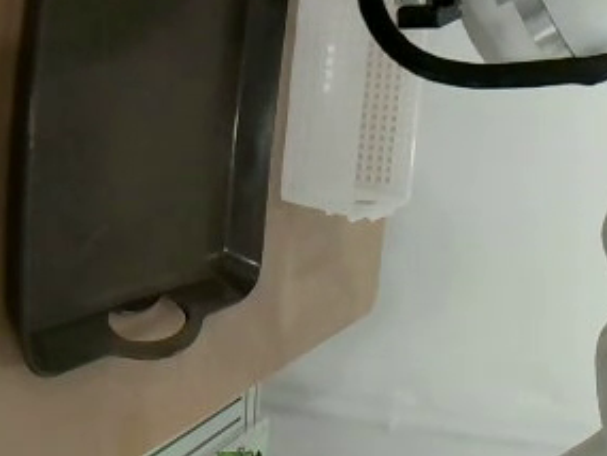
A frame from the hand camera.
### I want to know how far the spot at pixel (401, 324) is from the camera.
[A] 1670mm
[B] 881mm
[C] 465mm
A

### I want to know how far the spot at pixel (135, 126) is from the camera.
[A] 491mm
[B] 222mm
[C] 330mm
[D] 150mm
A

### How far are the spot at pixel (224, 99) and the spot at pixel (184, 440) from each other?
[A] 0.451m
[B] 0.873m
A

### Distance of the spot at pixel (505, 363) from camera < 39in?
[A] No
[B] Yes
A

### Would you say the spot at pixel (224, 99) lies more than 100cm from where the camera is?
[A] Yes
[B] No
B

